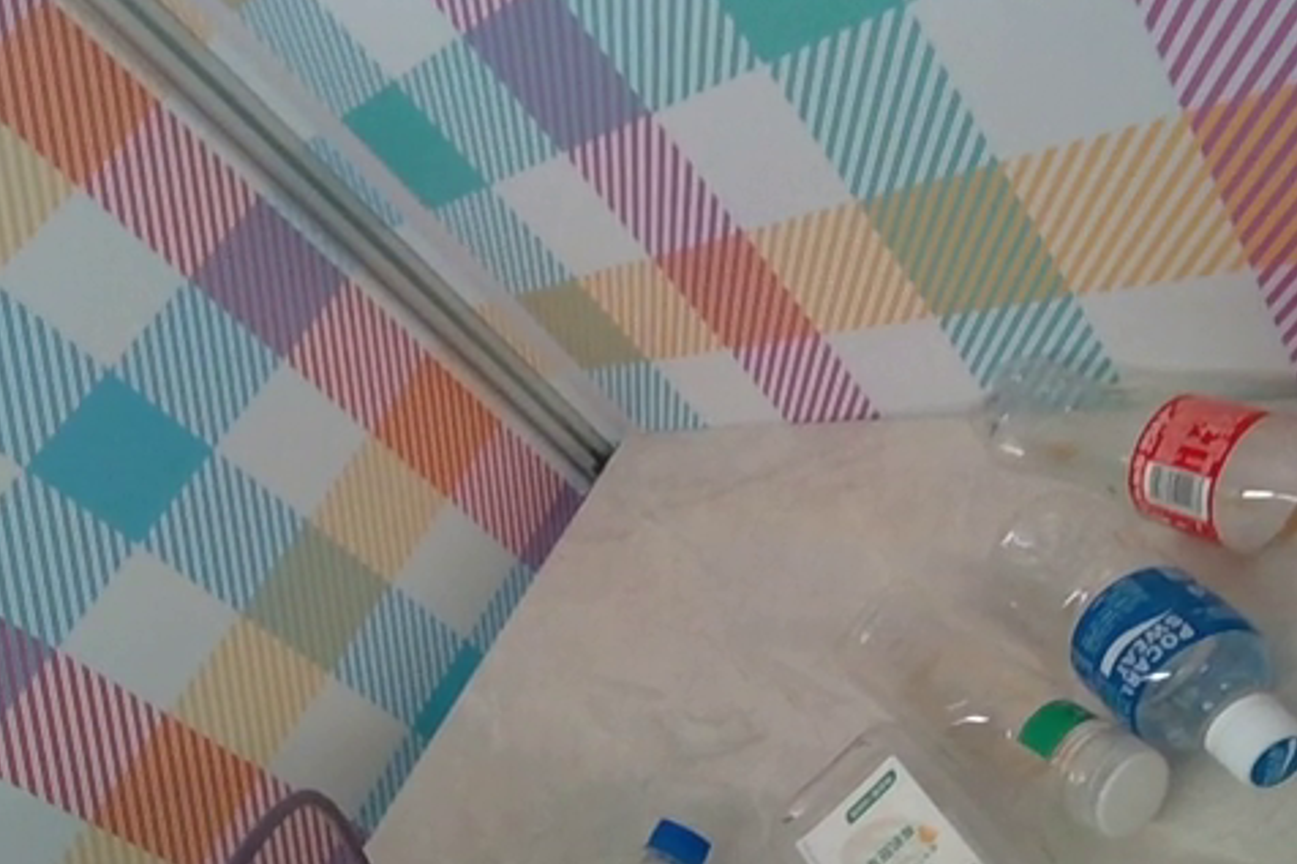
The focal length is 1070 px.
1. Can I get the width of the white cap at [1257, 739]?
Around 3.5 cm
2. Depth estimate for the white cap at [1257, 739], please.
Around 38.6 cm
